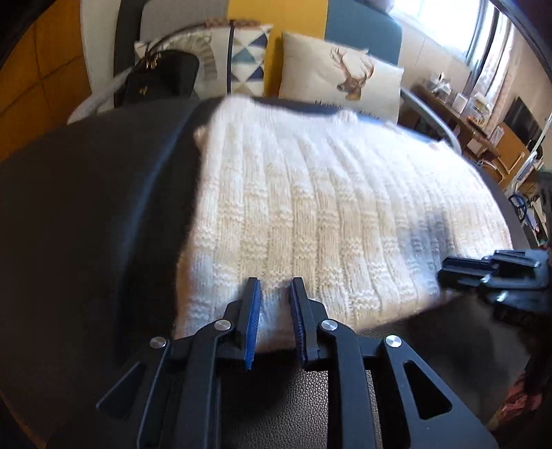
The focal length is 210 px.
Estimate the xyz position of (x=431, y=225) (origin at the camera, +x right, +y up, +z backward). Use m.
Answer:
(0.143, 0.005, -0.152)

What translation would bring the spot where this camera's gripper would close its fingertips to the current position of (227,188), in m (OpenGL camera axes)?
(-0.030, 0.062, -0.006)

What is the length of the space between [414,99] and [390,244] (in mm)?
883

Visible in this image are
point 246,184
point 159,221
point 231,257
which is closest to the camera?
point 231,257

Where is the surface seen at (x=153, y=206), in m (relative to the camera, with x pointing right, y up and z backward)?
(-0.109, 0.022, -0.172)

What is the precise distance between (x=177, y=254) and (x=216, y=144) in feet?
0.31

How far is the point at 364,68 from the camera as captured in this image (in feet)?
1.81

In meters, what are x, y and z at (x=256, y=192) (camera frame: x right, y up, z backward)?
(-0.011, 0.025, -0.139)

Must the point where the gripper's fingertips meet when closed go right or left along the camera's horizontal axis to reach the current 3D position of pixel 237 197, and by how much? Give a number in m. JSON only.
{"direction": "left", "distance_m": 0.022}

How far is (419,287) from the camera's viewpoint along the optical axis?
0.402ft

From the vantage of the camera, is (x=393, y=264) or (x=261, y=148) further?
(x=261, y=148)

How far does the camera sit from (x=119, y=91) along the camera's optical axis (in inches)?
18.98

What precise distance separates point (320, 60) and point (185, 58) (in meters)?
0.44

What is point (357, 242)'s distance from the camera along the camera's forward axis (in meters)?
0.13

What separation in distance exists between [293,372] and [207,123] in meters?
0.29

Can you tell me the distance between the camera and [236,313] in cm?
8.9

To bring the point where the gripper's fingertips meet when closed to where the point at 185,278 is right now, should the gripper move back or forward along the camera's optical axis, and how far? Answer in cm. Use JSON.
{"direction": "back", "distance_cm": 2.0}

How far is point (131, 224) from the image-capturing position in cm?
16.0

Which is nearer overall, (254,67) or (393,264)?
(393,264)

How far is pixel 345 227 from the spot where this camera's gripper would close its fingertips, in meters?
0.06

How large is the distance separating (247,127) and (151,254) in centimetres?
13.8

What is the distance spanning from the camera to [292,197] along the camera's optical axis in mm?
140

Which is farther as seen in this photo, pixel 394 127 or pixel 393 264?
pixel 394 127

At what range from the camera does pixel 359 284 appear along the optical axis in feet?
0.39

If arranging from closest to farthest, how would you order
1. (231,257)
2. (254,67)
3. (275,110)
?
(231,257)
(275,110)
(254,67)

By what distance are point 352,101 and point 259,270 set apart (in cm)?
76.3

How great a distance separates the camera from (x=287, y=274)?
118 millimetres
